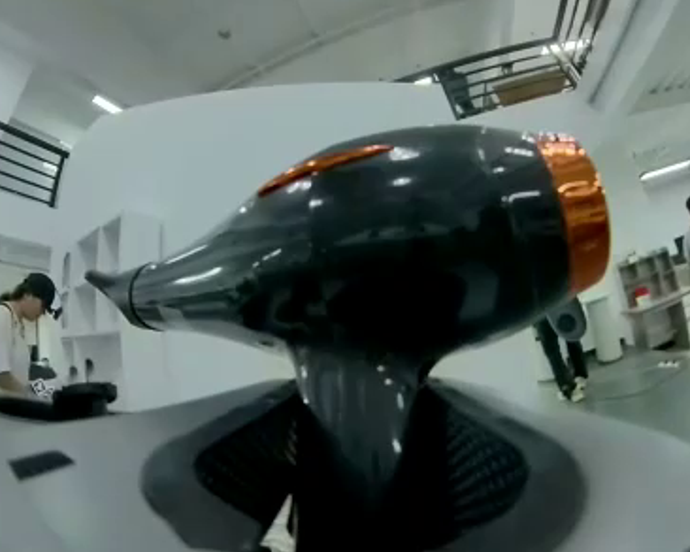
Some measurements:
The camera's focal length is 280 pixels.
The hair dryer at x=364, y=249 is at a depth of 0.08 m.
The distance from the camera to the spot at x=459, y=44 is 3.60 m.
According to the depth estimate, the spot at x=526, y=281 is 0.08 m from the camera.
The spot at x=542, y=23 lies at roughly 2.46 m from the camera.
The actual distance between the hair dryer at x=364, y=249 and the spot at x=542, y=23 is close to 4.95 m.
